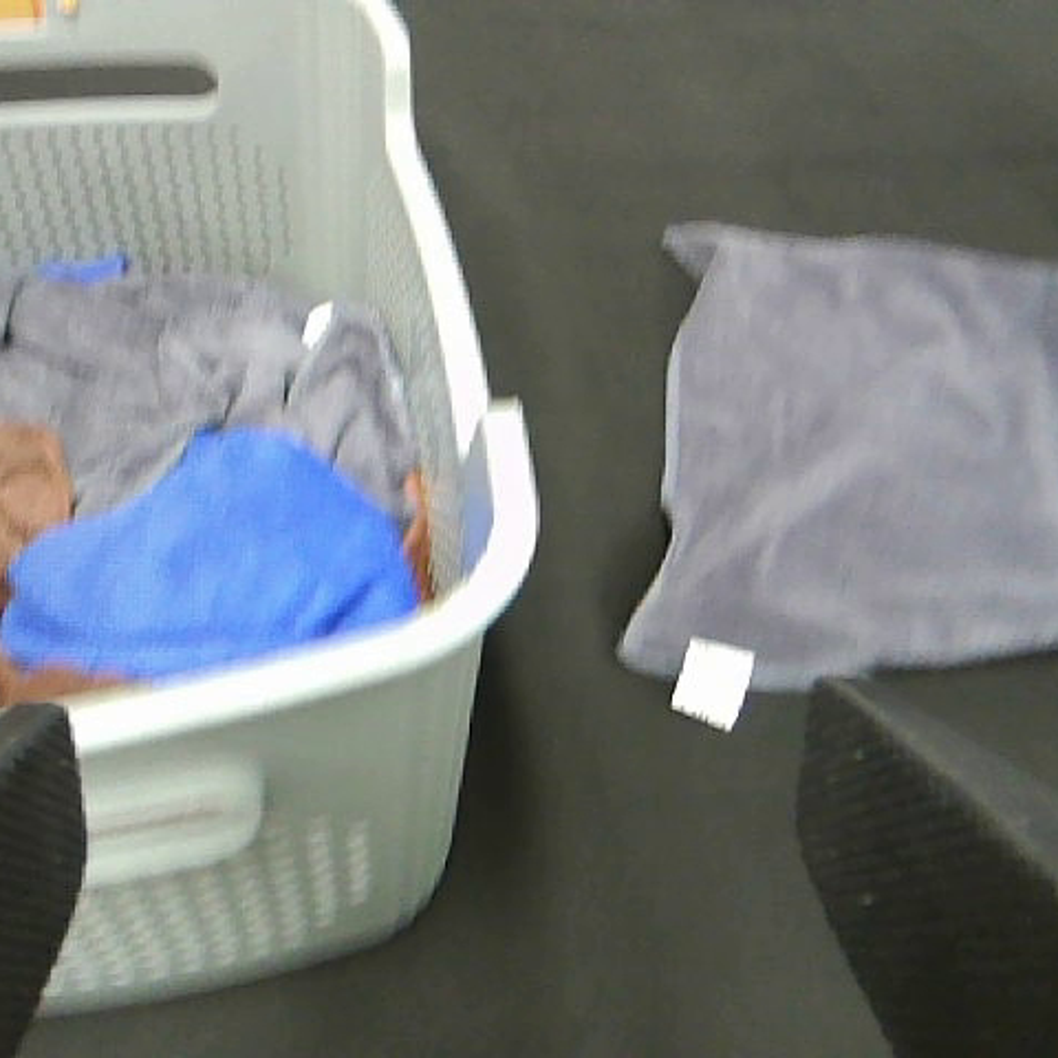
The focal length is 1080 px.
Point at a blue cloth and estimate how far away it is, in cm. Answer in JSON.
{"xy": [254, 552], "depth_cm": 40.1}
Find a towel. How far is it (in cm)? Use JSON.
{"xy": [128, 364], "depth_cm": 47.3}
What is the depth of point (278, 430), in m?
0.456
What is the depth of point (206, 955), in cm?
32.8
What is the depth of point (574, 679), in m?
0.437
